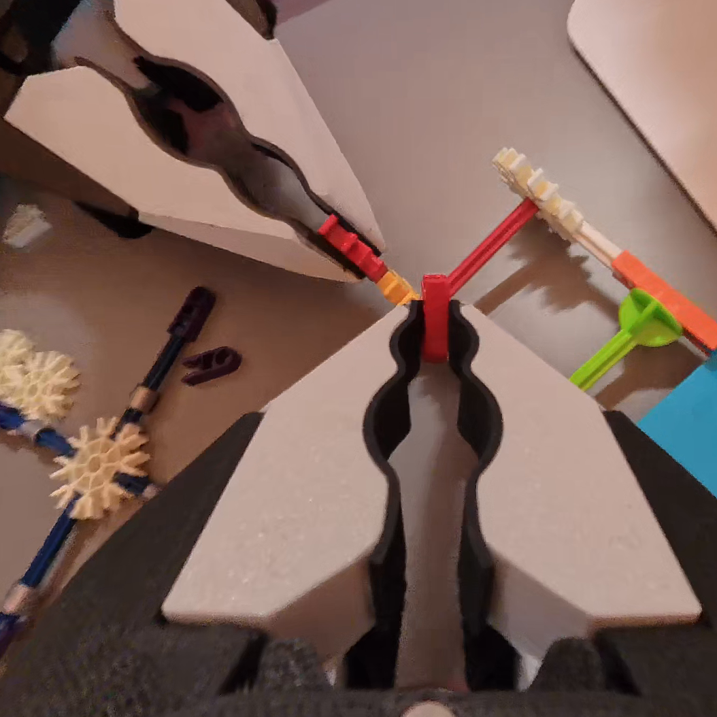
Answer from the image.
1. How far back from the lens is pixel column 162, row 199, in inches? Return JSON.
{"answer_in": 6.5}
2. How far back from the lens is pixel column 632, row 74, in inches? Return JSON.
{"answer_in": 7.6}
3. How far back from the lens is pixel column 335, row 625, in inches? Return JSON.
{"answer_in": 2.8}
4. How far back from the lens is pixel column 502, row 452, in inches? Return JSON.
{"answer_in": 3.3}
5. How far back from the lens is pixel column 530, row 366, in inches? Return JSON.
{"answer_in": 4.0}
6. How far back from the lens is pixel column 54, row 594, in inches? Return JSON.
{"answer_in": 8.7}
